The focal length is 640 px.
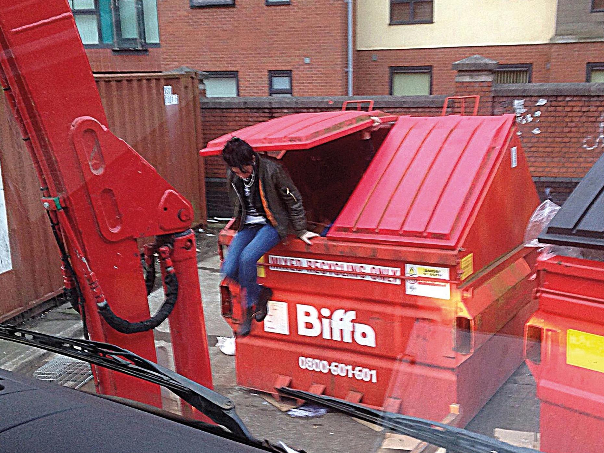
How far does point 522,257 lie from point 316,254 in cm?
168

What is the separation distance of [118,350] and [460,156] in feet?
9.16

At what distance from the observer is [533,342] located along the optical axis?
9.70 feet

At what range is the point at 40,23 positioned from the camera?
95.7 inches

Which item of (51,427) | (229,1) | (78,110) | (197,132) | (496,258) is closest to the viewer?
(51,427)

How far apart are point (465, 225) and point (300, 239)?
3.43ft

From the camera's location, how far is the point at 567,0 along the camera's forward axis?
41.8 feet

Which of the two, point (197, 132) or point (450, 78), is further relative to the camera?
point (450, 78)

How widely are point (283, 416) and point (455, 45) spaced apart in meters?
12.6

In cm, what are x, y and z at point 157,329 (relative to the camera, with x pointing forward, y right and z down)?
(315, -71, 51)

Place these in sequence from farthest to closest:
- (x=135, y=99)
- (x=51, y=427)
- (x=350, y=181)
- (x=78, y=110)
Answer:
(x=135, y=99) → (x=350, y=181) → (x=78, y=110) → (x=51, y=427)

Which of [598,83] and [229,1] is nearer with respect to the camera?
[598,83]

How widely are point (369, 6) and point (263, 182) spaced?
10369 mm

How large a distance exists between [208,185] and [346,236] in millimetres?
5955

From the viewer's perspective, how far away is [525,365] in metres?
4.59

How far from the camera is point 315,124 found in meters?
4.24

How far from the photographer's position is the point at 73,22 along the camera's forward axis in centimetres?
258

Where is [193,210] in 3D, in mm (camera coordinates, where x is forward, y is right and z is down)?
(3064, -521, -75)

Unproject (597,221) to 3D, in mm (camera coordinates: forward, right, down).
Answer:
(2680, 1235, -20)

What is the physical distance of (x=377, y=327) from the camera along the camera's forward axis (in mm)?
3975

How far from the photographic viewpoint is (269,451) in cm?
167

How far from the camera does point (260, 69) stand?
14.2 metres

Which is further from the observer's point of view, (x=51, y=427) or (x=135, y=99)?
(x=135, y=99)
